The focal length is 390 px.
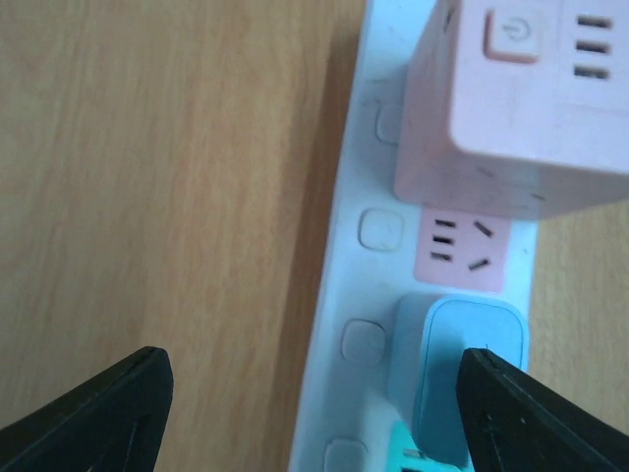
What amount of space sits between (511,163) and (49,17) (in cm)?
22.4

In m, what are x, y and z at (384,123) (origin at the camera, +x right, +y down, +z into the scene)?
(0.029, -0.043, 0.150)

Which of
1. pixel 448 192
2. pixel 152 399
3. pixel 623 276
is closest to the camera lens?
pixel 152 399

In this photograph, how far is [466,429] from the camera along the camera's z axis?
90 mm

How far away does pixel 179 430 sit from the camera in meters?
0.165

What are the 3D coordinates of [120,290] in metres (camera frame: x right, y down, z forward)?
(-0.086, 0.026, 0.173)

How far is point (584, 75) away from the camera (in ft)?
0.302

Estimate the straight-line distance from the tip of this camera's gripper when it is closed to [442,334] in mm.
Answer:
35

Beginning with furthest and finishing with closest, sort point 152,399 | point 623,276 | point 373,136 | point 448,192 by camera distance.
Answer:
1. point 623,276
2. point 373,136
3. point 448,192
4. point 152,399

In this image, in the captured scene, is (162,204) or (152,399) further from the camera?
(162,204)

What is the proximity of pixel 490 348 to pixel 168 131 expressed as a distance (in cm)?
16.2

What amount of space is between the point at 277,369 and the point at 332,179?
0.291 feet

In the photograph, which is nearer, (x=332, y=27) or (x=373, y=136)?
(x=373, y=136)

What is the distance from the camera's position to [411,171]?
0.397 ft

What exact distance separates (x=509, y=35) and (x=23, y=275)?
20.9 centimetres

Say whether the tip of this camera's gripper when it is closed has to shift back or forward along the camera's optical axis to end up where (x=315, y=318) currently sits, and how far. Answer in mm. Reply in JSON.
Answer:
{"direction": "forward", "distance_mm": 48}

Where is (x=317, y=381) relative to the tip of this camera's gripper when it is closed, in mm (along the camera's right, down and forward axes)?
(2, 20, 44)

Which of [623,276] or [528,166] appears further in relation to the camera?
[623,276]

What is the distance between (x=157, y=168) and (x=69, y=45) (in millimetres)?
79

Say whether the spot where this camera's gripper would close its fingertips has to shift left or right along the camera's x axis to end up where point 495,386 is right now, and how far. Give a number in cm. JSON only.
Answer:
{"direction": "right", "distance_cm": 3.6}

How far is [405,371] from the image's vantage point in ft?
0.373

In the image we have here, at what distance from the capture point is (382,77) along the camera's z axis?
0.153m

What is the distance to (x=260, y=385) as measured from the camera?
0.549 ft

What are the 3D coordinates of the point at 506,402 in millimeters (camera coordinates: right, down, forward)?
(37, 32, 71)

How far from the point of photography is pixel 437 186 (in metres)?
0.119

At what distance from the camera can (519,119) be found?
8.9 centimetres
